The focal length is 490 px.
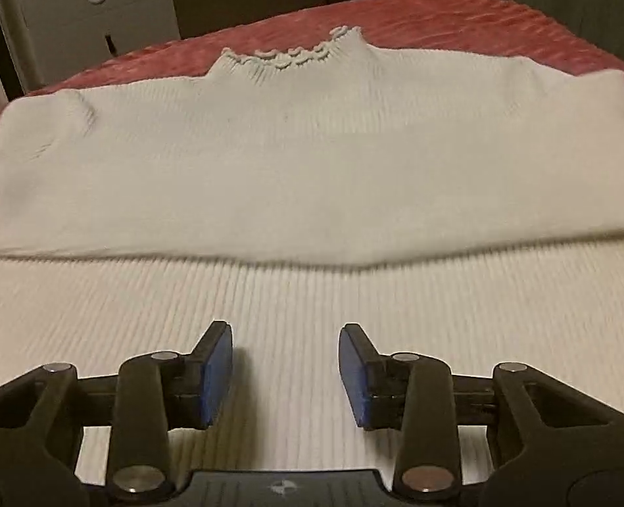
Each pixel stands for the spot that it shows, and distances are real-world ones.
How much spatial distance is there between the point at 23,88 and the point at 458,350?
1489mm

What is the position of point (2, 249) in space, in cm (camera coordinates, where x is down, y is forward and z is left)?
(0.0, 22.7, 16.6)

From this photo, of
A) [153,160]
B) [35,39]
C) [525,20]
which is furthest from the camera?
[35,39]

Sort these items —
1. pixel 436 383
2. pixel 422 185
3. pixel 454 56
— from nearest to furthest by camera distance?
pixel 436 383, pixel 422 185, pixel 454 56

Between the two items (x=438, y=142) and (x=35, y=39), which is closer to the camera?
(x=438, y=142)

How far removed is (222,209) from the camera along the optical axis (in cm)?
24.2

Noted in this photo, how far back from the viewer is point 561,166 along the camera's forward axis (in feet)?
0.793

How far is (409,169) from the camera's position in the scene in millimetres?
253

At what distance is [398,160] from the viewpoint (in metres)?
0.259

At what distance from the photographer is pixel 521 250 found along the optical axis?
20.5 centimetres

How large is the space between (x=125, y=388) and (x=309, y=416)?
8.8cm

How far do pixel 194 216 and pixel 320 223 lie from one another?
6.3 centimetres

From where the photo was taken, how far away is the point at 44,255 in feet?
0.731

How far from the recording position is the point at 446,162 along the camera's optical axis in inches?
10.02

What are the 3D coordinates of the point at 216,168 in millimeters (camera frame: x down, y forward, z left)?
(-48, 269, 54)

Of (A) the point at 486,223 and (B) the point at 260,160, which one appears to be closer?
(A) the point at 486,223

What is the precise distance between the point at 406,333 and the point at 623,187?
150mm

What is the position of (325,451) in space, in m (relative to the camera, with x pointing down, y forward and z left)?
(0.064, 0.149, -0.005)

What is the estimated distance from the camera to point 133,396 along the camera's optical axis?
80 millimetres

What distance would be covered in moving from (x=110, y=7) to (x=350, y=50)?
1028 mm

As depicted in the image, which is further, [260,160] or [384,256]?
[260,160]

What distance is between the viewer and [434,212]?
0.746ft

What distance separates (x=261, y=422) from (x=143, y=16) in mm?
1266
